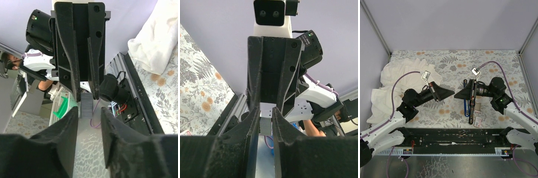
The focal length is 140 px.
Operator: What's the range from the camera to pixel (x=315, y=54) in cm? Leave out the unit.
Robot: 27.6
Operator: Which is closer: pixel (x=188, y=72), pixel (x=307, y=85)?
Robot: pixel (x=307, y=85)
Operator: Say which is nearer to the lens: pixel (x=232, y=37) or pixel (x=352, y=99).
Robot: pixel (x=232, y=37)
